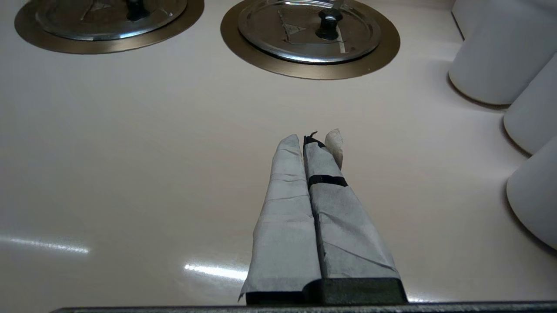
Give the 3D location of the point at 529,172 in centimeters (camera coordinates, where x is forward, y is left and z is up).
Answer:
(24.2, -21.8, -1.3)

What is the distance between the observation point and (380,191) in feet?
0.871

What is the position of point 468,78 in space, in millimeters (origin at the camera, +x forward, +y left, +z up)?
(346, -234, 98)

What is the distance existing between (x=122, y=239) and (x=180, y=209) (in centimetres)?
4.9

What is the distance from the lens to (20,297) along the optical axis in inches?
7.76

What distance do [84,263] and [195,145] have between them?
13.6cm

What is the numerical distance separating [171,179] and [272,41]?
10.08 inches

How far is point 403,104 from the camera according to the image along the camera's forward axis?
1.127 ft

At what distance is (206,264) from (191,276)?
13 mm

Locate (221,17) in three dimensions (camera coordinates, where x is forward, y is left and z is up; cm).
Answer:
(47.0, 10.0, 23.7)

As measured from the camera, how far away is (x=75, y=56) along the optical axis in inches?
14.86

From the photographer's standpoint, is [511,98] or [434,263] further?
[511,98]

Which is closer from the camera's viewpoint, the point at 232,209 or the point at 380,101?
the point at 232,209

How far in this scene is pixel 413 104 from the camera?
0.345m

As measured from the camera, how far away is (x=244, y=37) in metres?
0.427

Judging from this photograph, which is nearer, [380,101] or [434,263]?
[434,263]

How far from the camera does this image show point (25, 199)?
0.243 meters

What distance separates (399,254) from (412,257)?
0.42 inches

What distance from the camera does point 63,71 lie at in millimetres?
355

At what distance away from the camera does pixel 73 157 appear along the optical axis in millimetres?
272

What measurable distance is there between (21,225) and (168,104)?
0.174m
